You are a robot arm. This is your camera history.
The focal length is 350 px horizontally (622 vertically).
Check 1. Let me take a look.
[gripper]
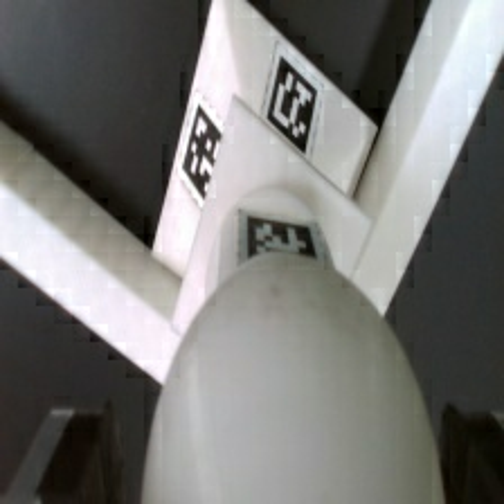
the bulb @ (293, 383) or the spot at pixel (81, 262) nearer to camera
It's the bulb @ (293, 383).

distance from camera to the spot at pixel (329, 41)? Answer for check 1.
It's 17.3 cm away.

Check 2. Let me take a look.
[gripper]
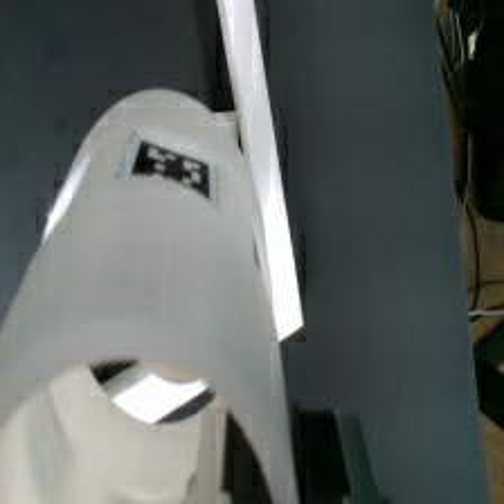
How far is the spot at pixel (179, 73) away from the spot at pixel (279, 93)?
About 7.9 cm.

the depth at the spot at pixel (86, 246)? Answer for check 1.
Roughly 16.7 cm from the viewpoint.

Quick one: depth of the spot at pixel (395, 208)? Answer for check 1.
16.0 cm, roughly.

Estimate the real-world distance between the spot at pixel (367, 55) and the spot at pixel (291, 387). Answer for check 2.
My estimate is 17.0 cm.

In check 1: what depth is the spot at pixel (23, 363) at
I'd estimate 20.9 cm.

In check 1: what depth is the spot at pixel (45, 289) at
Its depth is about 16.5 cm.

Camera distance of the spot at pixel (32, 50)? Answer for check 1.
Looks like 16.9 cm.

